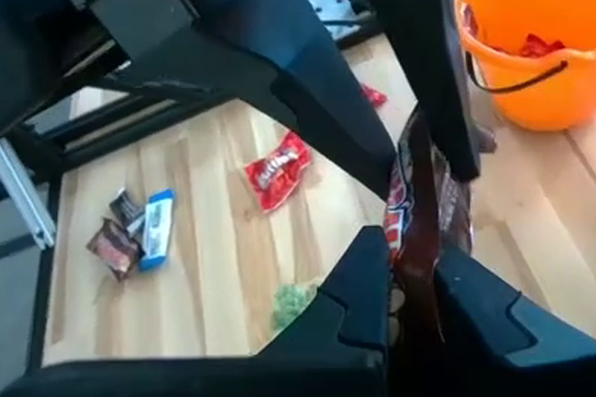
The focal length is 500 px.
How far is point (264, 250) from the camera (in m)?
0.509
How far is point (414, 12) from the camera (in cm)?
10.3
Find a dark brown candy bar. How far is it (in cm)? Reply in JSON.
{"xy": [116, 247], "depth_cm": 53.7}
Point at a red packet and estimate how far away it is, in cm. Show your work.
Position in the image: (273, 173)
Endpoints: (267, 155), (293, 188)
Apparent size = √((293 - 267)² + (188 - 155)²) = 42 px
Actual size ≈ 4.8 cm
Depth = focal length · actual size / apparent size = 500 · 4.8 / 42 = 57.1 cm
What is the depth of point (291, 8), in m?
0.140
